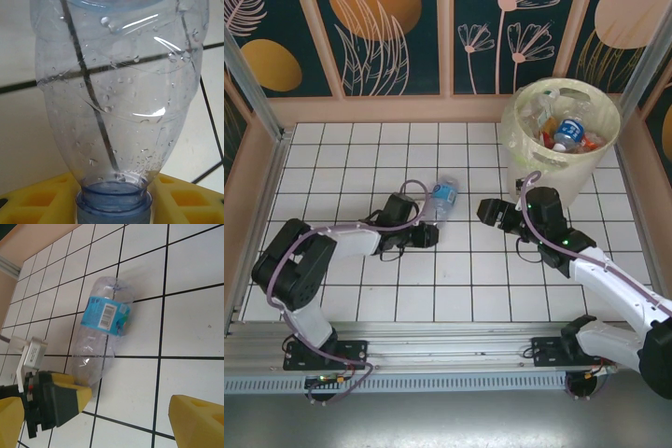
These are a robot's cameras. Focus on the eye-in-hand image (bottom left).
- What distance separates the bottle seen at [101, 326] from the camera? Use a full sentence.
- Along the camera's viewing axis, the bottle seen at [101, 326] is 10.6 in out.
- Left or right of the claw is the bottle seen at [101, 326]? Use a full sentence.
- Compared with the jaws, the bottle seen at [101, 326] is off to the right.
